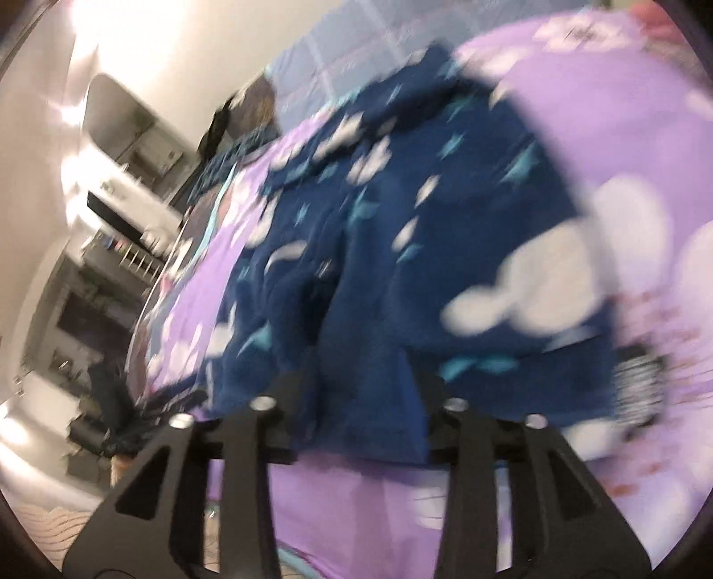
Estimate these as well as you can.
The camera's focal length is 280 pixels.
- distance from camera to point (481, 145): 0.20 m.
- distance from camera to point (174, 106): 1.35 m.
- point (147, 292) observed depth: 3.60 m.
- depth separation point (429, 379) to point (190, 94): 1.16 m.
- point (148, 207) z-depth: 2.52 m.
